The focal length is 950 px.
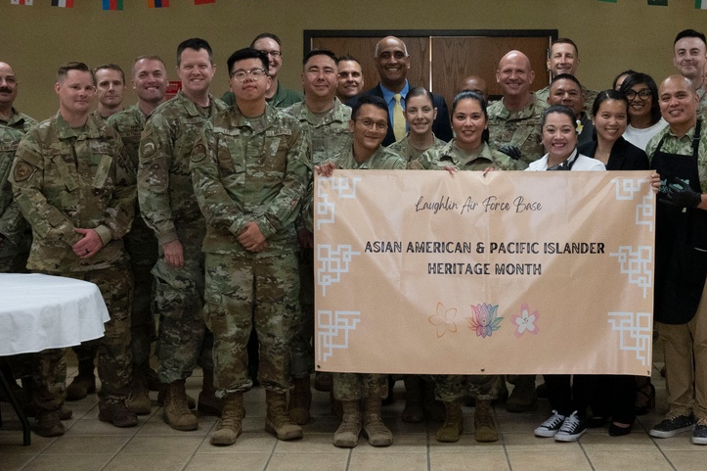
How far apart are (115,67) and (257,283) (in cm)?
193

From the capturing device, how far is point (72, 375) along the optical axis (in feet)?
19.1

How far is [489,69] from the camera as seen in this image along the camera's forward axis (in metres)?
9.10

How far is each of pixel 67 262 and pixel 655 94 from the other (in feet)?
9.65

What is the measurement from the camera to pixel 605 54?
29.7ft

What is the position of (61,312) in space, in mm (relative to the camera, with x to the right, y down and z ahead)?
(-1145, 302, 3752)

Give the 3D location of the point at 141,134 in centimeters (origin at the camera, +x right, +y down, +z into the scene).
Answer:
(-110, -52, 496)

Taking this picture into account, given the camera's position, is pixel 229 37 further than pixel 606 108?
Yes

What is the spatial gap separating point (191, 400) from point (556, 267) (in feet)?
6.83

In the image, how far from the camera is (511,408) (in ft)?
16.1

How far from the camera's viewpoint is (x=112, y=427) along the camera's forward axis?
477cm

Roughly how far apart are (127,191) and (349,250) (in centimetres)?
128

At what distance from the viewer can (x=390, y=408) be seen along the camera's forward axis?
5.03 meters

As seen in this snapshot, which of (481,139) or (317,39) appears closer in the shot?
(481,139)

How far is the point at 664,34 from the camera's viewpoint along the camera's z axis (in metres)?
9.01

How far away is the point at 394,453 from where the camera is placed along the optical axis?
427 cm

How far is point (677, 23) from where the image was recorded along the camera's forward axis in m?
9.01

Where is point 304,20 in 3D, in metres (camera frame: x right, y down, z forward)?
(-0.47, -2.07, 9.13)

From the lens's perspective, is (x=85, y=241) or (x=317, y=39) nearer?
(x=85, y=241)

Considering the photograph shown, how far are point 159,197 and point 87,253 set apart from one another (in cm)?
44

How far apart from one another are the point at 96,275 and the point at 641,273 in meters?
2.60
